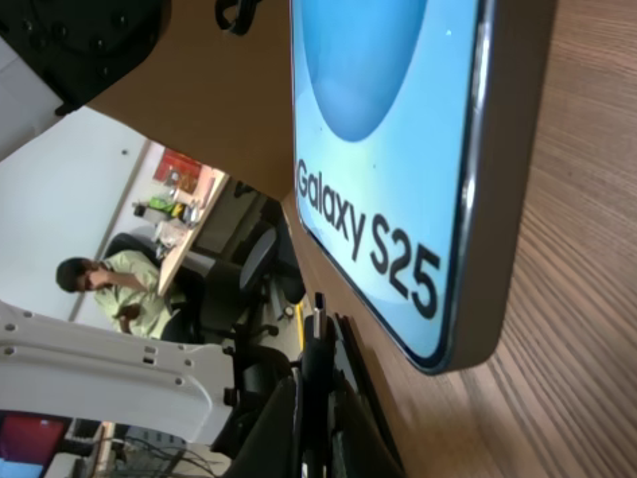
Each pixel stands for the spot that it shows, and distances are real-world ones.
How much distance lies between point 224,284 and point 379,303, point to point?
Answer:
2353 millimeters.
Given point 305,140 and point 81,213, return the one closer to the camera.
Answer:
Point 305,140.
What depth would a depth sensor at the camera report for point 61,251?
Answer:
2358 millimeters.
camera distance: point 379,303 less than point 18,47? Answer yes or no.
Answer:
Yes.
